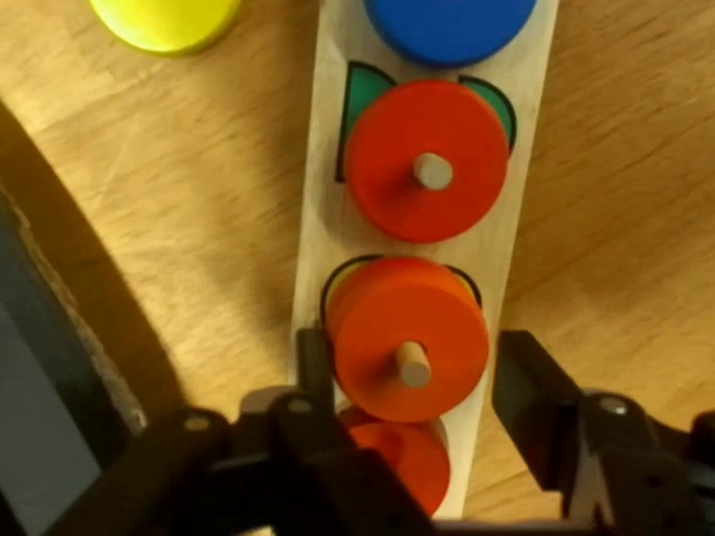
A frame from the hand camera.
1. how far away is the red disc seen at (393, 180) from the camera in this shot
6.1 inches
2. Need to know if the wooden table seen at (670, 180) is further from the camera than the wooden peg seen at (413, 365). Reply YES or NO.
YES
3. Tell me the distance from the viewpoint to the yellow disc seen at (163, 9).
6.0 inches
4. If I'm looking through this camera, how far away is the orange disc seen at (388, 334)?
6.2 inches
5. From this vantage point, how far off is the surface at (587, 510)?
4.3 inches
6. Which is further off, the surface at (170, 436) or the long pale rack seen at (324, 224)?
The long pale rack seen at (324, 224)
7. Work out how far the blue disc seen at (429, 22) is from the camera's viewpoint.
5.8 inches
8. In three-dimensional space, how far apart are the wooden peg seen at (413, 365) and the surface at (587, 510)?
2.0 inches
